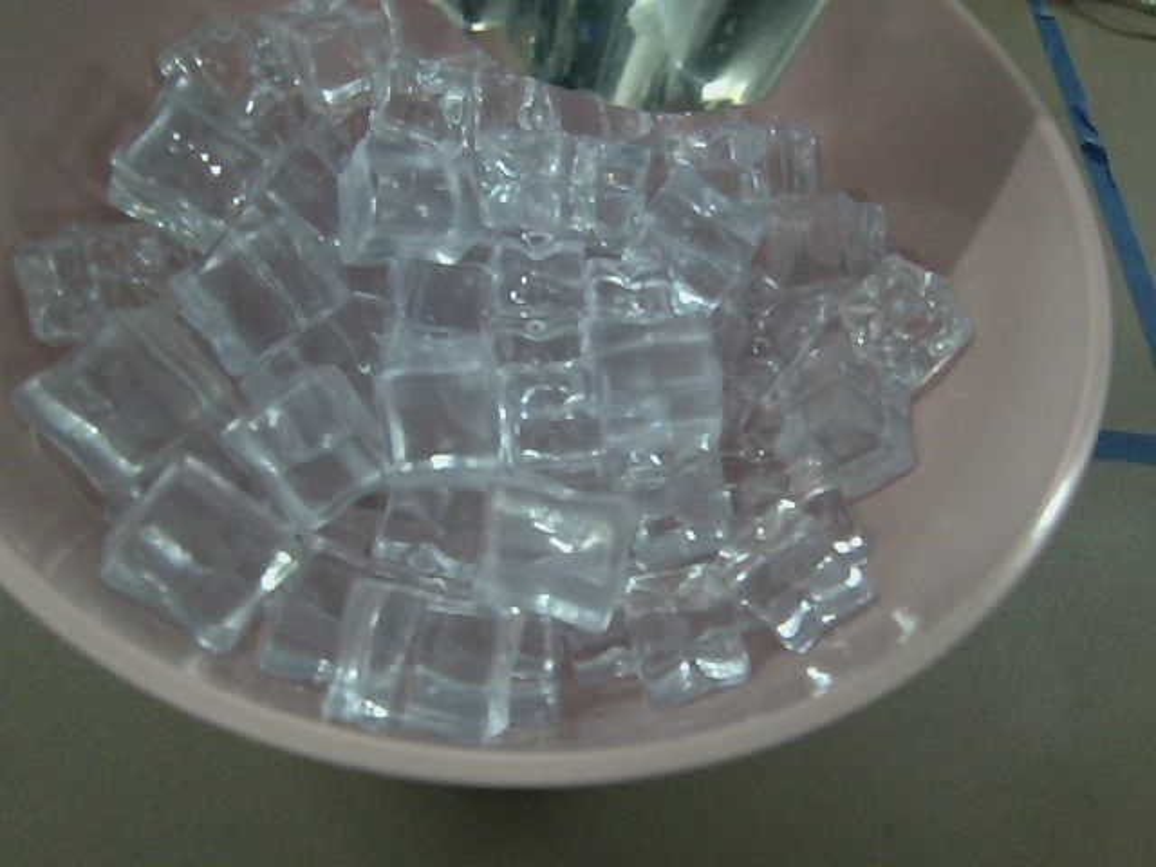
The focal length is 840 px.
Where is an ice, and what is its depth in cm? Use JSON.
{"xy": [199, 551], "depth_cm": 13.2}
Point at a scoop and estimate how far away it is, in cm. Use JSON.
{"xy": [656, 55], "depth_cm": 13.0}
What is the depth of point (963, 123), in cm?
17.8
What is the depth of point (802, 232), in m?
0.199
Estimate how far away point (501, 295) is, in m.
0.179
